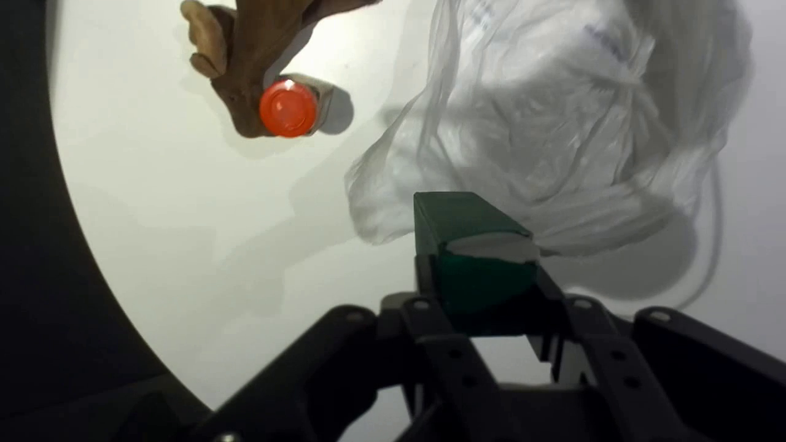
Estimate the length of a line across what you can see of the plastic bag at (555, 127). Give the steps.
Physical span ≈ 30.0 cm
Opposite edges: (389, 127), (726, 127)
Apparent span = 726 - 389 = 337 px
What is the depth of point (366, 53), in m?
0.440
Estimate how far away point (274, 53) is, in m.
0.408
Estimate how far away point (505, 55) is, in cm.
43.4
